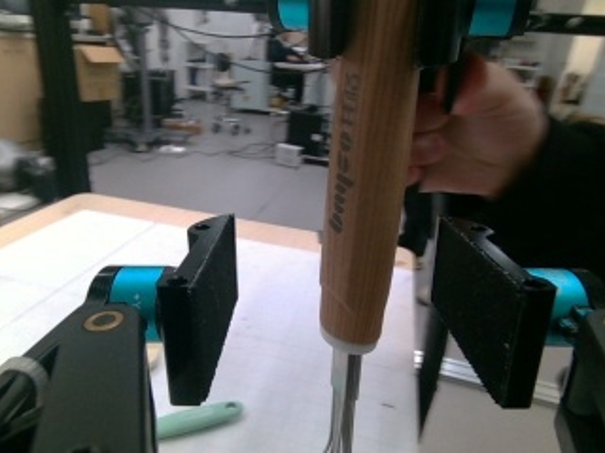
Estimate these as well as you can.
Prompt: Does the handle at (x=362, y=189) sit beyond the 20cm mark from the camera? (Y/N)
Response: N

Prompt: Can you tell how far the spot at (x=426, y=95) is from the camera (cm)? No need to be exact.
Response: About 18cm from the camera.

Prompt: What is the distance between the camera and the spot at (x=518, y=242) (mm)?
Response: It's roughly 246mm from the lens.

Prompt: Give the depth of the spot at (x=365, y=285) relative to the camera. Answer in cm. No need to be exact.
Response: I'd say 9cm.

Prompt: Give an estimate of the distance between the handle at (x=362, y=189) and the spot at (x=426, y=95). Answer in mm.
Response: They're about 115mm apart.

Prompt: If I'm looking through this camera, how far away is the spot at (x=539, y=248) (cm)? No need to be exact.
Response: 24cm.

